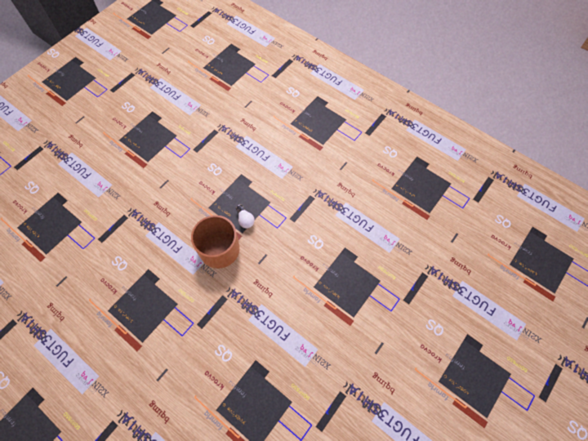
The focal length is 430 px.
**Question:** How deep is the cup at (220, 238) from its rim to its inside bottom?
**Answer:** 6.9 centimetres

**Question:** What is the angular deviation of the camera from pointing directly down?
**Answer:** 25°

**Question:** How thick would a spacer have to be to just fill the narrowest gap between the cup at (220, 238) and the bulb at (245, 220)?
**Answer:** 2.2 centimetres

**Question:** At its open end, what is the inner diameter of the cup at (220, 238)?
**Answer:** 8.2 centimetres

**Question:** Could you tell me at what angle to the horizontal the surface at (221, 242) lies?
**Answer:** 0°

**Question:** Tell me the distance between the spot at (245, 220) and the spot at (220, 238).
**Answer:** 6.9 centimetres

